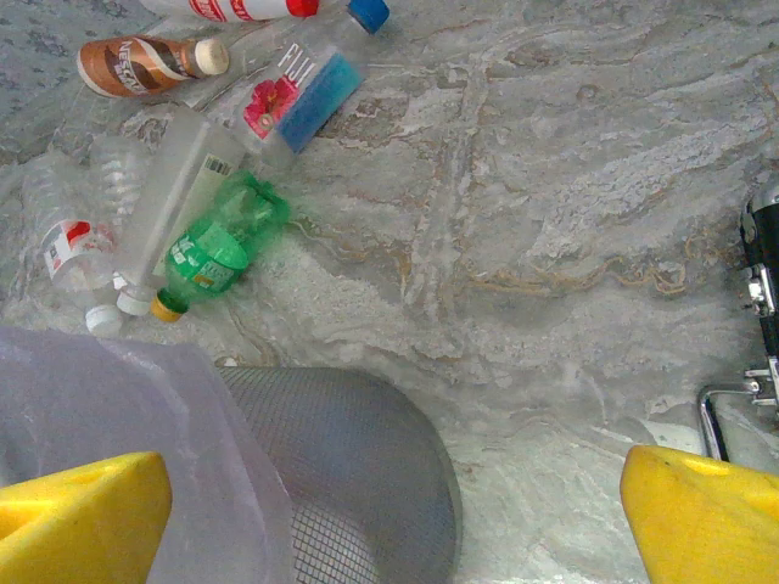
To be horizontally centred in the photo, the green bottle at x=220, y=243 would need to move right.
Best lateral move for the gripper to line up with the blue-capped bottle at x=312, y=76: left.
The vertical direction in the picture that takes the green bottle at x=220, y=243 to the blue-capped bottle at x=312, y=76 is up.
